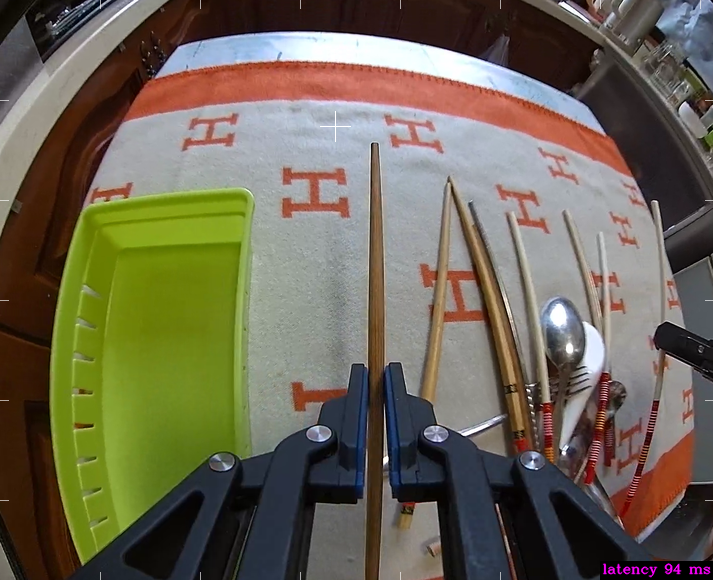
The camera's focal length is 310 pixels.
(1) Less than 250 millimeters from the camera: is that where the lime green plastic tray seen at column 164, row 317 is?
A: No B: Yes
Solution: B
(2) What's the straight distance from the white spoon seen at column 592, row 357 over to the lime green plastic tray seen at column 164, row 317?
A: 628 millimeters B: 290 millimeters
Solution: B
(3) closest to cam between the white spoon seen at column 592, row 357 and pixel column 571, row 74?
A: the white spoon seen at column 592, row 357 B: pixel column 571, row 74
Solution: A
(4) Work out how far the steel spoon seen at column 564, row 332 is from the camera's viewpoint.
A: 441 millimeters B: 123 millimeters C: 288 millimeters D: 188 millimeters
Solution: D
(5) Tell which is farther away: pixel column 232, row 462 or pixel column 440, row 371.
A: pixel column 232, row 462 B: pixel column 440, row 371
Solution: B
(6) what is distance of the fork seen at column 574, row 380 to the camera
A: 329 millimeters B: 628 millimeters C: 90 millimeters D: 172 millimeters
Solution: D
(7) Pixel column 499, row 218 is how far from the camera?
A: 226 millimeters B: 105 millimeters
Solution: A
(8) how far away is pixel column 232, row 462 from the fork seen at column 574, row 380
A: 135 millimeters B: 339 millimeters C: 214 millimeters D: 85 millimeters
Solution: C
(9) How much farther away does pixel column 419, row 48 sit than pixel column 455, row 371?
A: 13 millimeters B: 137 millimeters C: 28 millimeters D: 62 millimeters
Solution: B
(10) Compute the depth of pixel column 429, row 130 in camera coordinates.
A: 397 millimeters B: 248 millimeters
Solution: B
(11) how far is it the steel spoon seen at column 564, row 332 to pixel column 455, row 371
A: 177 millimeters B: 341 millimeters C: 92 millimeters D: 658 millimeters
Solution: C
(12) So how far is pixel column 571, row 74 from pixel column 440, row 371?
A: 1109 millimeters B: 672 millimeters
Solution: A
